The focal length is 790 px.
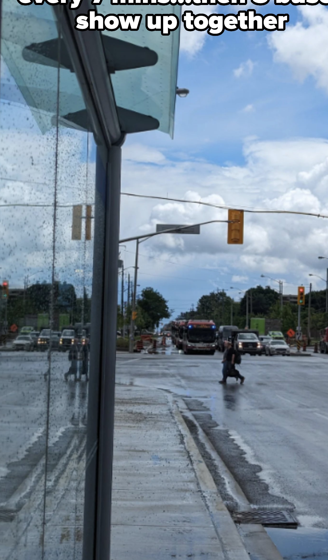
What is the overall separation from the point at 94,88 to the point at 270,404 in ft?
60.3

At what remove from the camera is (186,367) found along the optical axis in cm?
3811

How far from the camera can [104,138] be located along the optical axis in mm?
3862

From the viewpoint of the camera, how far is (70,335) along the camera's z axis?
2.51m

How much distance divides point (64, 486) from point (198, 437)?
12546 mm

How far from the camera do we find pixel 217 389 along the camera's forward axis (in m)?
25.7

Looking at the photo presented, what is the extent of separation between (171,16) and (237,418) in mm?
15227

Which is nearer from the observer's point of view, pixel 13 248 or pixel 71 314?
pixel 13 248

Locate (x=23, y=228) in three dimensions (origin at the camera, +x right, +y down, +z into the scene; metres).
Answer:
(-0.28, -0.10, 1.60)

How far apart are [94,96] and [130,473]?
7.64 metres

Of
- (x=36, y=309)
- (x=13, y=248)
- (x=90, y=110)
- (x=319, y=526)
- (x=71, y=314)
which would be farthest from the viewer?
(x=319, y=526)

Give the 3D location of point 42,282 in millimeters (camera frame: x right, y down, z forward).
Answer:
(-287, 5, 1866)

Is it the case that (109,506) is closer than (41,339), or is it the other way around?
(41,339)

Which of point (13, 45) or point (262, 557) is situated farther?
point (262, 557)

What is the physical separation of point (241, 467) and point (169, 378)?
1807 cm

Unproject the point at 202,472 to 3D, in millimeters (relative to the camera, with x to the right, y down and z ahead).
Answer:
(513, 2546, 10493)

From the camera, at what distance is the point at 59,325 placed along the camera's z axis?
7.29 feet

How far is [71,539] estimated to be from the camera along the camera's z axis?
8.64 feet

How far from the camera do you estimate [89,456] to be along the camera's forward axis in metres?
3.39

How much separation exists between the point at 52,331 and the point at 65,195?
42 cm

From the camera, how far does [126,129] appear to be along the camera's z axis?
4.42 metres

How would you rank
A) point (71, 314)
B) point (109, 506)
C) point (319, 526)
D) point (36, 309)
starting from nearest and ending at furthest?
point (36, 309), point (71, 314), point (109, 506), point (319, 526)

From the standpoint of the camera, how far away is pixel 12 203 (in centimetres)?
147
